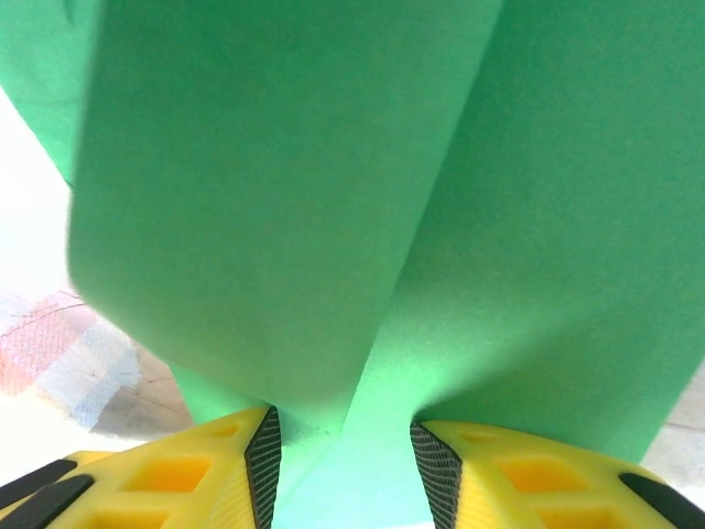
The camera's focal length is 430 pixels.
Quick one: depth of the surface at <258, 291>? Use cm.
7.1 cm

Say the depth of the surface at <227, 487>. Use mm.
62 mm

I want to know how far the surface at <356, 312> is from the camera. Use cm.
6.8 cm

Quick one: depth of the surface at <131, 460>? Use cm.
6.8 cm

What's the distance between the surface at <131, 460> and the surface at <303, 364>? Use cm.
3.2 cm

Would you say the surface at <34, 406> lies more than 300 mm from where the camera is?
no

